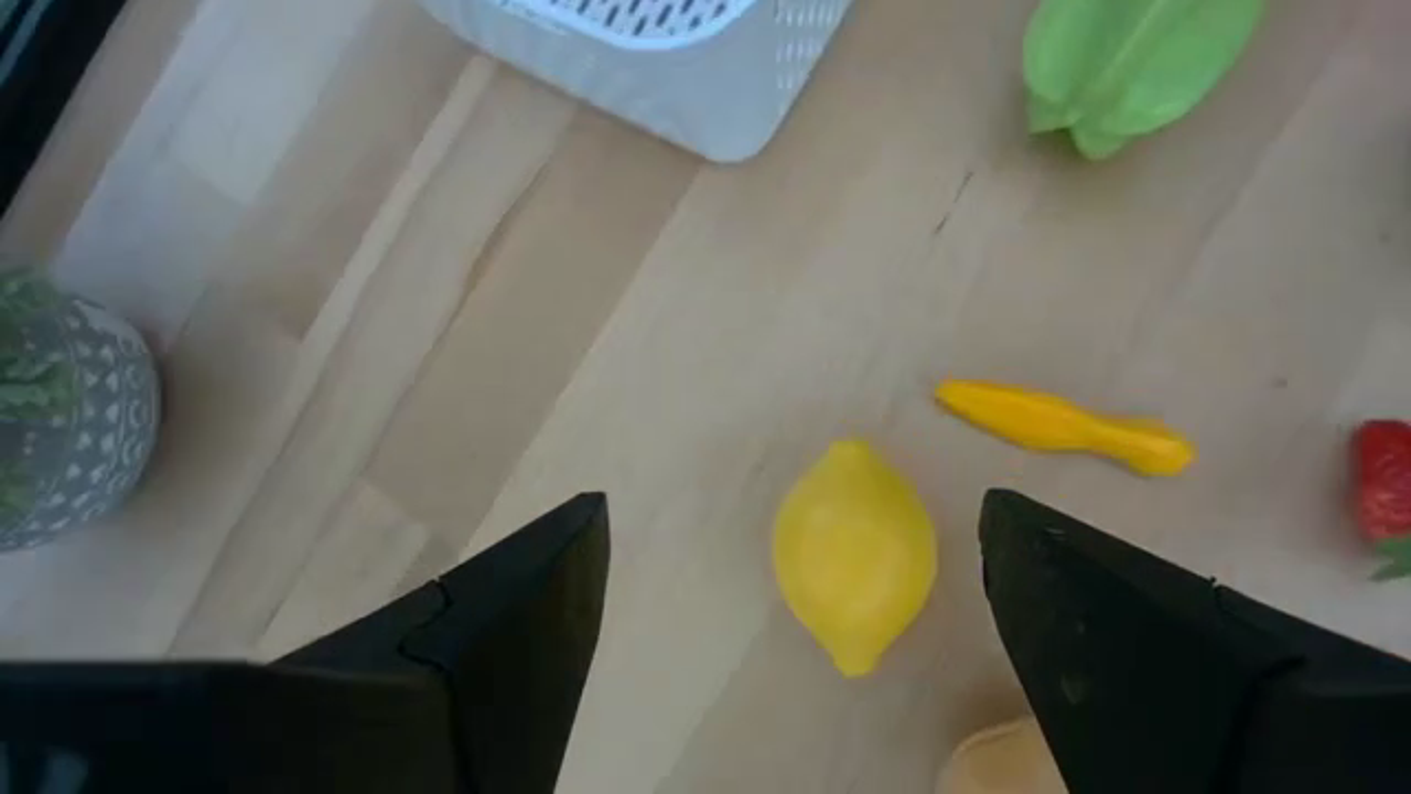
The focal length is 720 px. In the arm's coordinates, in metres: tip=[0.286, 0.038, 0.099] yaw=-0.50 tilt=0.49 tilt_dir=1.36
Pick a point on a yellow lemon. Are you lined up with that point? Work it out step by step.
Yellow lemon: at (852, 550)
Going straight down, the gripper lands at: (796, 512)
Gap right in the image ≈ 0.013 m
Gap up in the image ≈ -0.009 m
Image right, in the arm's axes = (cos(yaw), sin(yaw)) = (cos(-0.50), sin(-0.50)) = (0.878, -0.479)
Image up, in the arm's axes = (-sin(yaw), cos(yaw)) = (0.479, 0.878)
Move = gap right × image right + gap up × image up = 0.013 × (0.878, -0.479) + (-0.009) × (0.479, 0.878) = (0.007, -0.014) m
Target = tip + move = (0.286, 0.038) + (0.007, -0.014) = (0.293, 0.024) m
Distance to move = √(0.007² + (-0.014)²) = 0.016 m
Lined up (within 0.02 m)? 0.016 < 0.02, so yes
